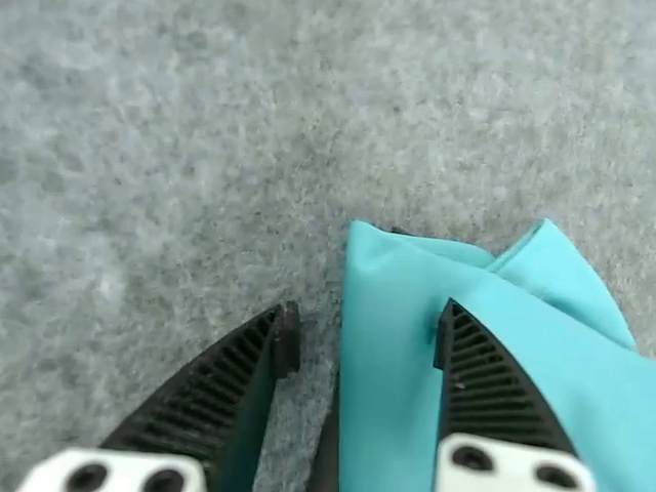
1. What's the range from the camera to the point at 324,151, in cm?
14.9cm.
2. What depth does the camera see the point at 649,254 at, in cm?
24.6cm.
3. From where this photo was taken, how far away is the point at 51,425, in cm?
11.0cm.
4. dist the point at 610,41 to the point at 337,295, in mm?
200mm.
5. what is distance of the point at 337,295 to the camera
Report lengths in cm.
15.0cm.
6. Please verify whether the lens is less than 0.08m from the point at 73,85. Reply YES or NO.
NO.
